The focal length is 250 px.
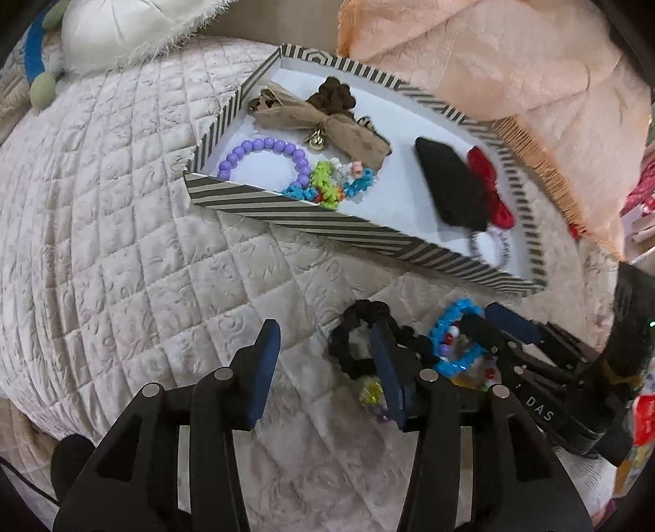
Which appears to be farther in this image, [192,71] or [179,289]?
[192,71]

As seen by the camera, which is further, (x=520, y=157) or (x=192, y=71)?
(x=520, y=157)

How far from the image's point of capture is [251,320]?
0.139 m

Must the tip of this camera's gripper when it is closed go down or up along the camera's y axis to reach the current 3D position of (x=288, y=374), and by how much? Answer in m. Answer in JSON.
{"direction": "down", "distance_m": 0.025}

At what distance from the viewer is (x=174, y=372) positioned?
0.113 m

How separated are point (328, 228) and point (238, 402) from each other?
4.52 inches

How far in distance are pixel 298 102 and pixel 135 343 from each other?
20.5 centimetres

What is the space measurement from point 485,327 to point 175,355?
19.9 centimetres

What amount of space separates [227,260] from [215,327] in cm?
4.2

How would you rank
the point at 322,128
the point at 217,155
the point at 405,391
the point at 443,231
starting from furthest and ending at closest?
the point at 443,231 → the point at 322,128 → the point at 217,155 → the point at 405,391

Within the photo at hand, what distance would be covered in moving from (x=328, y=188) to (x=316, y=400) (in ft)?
0.450

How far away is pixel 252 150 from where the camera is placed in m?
0.176

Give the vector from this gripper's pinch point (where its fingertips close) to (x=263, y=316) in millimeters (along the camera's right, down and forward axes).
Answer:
(-35, -7, 11)

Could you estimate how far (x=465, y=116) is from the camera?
0.824ft

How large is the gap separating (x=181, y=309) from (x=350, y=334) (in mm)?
103

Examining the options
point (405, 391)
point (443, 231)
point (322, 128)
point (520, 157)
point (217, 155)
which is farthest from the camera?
point (520, 157)

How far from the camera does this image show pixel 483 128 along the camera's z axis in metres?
0.259

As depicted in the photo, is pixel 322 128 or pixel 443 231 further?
pixel 443 231

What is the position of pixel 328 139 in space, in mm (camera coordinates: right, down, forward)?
(4, -107, 191)

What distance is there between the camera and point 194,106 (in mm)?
188

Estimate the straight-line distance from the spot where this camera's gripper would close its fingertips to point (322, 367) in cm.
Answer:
2.5

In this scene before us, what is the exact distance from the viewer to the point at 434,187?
205mm

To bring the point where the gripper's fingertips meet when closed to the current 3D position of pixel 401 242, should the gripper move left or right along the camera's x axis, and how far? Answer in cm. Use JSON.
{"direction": "right", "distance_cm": 5.0}

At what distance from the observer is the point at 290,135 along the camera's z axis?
19.2 centimetres

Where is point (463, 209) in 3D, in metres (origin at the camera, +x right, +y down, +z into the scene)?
(0.119, -0.050, 0.189)

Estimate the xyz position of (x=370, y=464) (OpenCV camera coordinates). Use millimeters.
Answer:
(29, 124, 122)

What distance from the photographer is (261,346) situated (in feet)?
0.308
